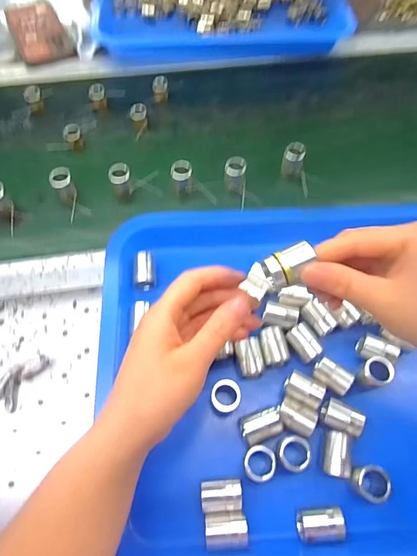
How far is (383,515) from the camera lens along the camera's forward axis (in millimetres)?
311

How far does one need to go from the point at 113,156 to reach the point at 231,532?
401 millimetres

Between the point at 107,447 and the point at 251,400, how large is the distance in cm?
14.5

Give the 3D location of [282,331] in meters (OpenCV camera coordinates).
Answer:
(0.066, 0.048, 0.325)

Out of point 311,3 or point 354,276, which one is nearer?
point 354,276

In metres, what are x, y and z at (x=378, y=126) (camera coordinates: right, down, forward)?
(0.227, -0.202, 0.483)

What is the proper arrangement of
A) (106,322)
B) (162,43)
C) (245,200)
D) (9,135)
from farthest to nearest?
(162,43)
(9,135)
(245,200)
(106,322)

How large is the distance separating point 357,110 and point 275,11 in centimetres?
23.6

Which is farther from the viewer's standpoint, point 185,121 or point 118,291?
point 185,121

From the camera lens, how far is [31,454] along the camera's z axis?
0.966 ft

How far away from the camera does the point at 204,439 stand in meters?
0.301

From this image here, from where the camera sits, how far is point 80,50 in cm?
51.9

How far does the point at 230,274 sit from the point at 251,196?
195 mm

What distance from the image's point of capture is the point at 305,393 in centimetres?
29.9

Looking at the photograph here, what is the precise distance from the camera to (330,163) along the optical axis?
449mm

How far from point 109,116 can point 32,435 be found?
1.285ft

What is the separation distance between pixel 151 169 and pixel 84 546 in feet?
1.183

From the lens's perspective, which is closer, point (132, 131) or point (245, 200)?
point (245, 200)

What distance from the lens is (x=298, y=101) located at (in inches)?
19.79

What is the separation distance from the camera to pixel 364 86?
519 mm

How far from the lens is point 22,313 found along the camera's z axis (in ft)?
1.137

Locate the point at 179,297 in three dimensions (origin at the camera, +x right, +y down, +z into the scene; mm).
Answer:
(-19, 13, 236)

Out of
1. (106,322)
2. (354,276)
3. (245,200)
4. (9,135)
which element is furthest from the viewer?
(9,135)
